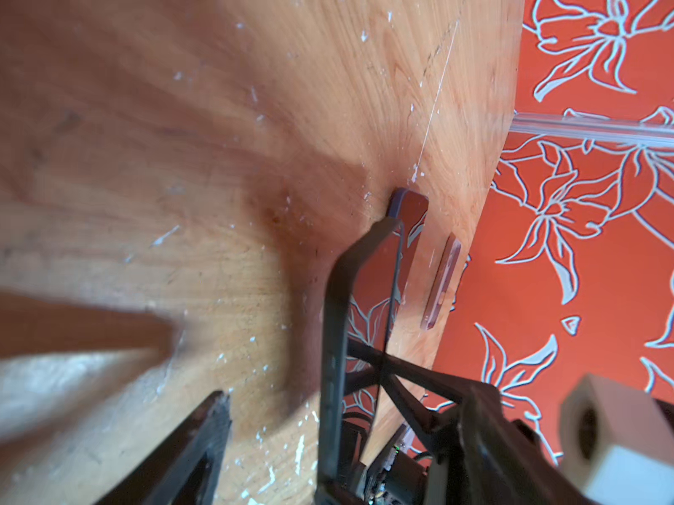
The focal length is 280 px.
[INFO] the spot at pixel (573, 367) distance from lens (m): 0.651
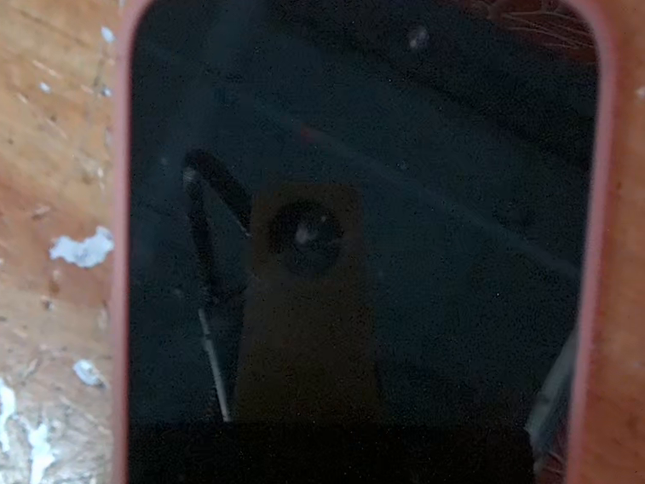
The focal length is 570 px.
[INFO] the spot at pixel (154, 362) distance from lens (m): 0.092
